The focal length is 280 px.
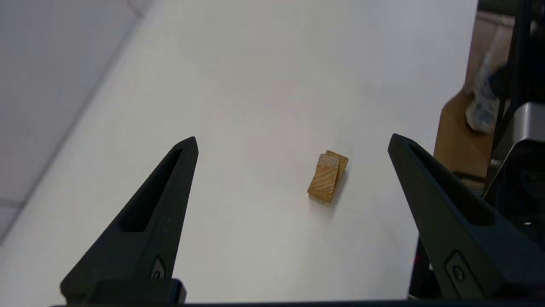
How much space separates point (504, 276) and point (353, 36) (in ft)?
1.489

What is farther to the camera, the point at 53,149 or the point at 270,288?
the point at 53,149

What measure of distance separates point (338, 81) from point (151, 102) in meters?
0.305

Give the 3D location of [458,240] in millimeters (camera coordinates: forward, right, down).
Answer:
(75, 50, 23)

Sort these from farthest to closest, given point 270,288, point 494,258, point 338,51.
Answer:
point 338,51
point 270,288
point 494,258

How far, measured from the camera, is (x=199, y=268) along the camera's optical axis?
1.185 feet

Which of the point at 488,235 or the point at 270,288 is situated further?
the point at 270,288

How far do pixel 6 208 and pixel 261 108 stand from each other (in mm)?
413

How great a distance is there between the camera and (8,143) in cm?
39.0

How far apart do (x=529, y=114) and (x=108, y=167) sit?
0.584m

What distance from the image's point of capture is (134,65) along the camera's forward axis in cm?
48.4

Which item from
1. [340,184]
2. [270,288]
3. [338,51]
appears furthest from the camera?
[338,51]

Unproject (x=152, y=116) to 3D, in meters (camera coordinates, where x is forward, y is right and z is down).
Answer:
(0.446, -0.203, -0.067)

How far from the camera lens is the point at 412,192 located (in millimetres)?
102

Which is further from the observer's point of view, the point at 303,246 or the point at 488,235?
the point at 303,246

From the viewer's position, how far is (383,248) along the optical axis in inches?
13.59

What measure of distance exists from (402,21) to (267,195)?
1.168ft

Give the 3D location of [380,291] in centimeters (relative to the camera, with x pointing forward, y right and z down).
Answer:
(32.9, 12.5, 16.1)

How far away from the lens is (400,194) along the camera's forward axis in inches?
14.49

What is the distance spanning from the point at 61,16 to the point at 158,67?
14.6 cm

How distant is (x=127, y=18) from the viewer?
517mm

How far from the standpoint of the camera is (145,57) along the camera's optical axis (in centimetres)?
48.8

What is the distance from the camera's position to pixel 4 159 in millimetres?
391
